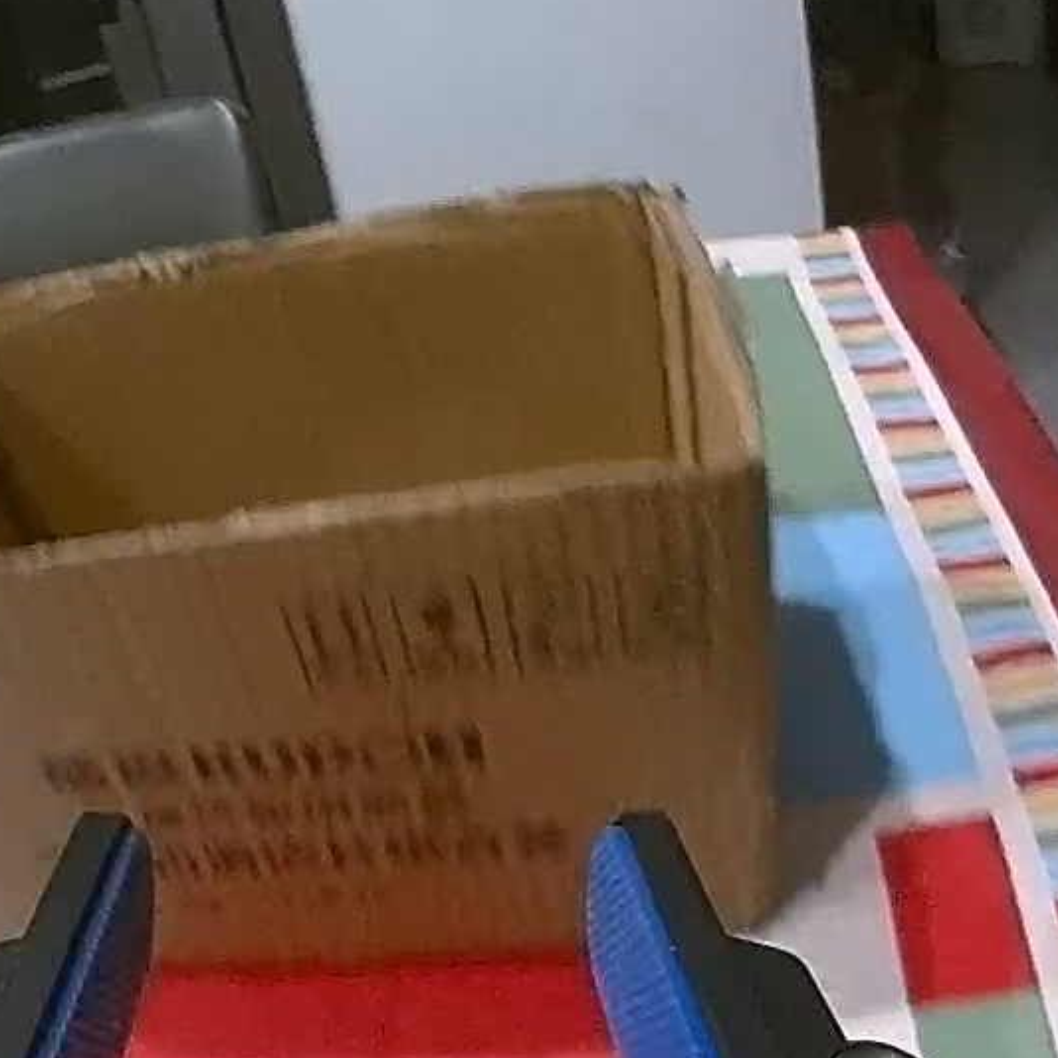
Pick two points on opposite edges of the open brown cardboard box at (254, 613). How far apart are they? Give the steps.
Actual size ≈ 20.3 cm
Endpoints: (208, 246), (297, 956)
Size in the image = √((297 - 208)² + (956 - 246)²) = 716 px
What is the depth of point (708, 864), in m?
0.28
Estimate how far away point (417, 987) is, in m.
0.31
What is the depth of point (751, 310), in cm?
58.0
